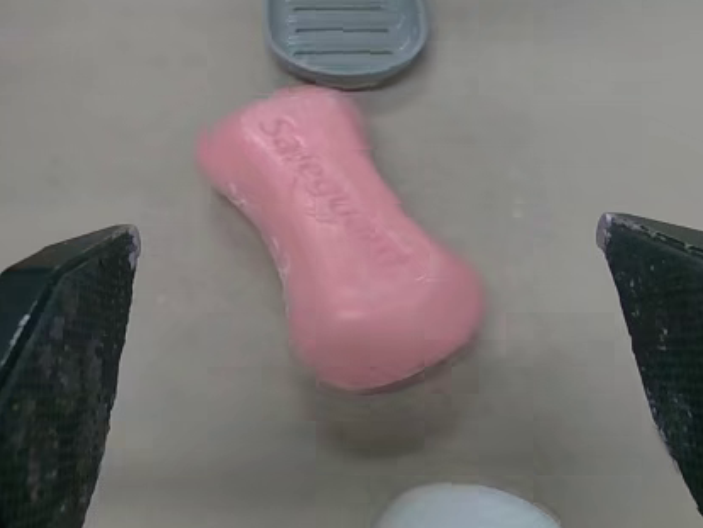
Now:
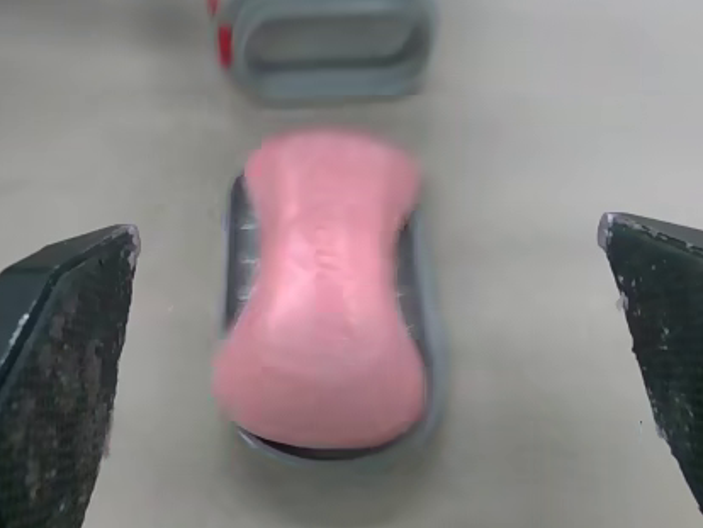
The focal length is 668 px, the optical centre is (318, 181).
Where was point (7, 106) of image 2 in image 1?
out of view
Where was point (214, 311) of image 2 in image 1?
[255, 5]
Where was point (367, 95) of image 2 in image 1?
out of view
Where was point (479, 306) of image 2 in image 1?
out of view
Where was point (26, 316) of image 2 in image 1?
on the gripper
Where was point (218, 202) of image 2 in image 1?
out of view
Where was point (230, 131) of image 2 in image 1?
out of view
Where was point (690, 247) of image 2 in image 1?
on the gripper
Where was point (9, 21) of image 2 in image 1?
out of view
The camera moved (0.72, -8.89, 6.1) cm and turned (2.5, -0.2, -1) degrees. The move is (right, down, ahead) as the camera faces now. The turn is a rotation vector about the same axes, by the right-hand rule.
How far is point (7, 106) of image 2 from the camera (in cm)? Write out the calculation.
Same point in image 1: out of view, so can't triangulate
Depth ≈ 22.7 cm
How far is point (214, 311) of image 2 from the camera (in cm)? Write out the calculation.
Same point in image 1: (255, 5)
Lens distortion: small
Without the rotation = (255, 5) rotated by (-2.5, 0.2, 1) degrees = (261, 35)
Shift in y = 35 - 311 = -276 px
Pixels from centre = 35 - 181 = -146 px
Depth = (focal length × move down - pixels from centre × move ahead) / shift = (668 × (-8.89) - (-146) × 6.1) / (-276) = (-5938.52 - (-890.6)) / (-276) = -5047.92 / (-276) = 18.3 cm
